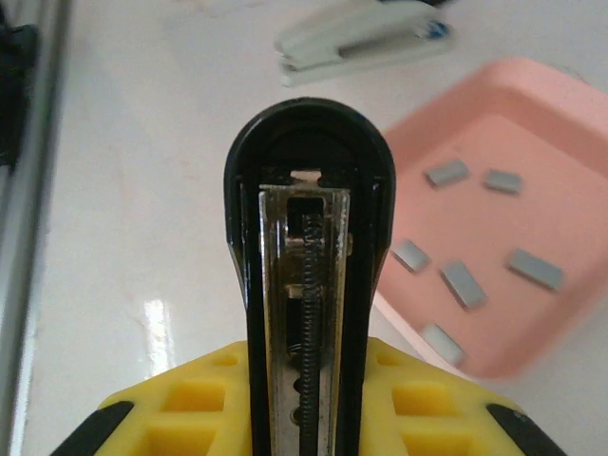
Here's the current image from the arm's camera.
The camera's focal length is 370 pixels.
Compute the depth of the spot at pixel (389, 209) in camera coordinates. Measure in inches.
2.4 in
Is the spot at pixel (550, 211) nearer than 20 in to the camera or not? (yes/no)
Yes
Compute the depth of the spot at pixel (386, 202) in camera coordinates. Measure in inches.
2.4 in
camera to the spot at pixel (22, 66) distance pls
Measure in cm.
36.2 cm
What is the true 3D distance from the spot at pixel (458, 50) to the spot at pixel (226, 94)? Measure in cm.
20.0 cm
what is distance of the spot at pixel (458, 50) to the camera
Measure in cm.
31.2 cm
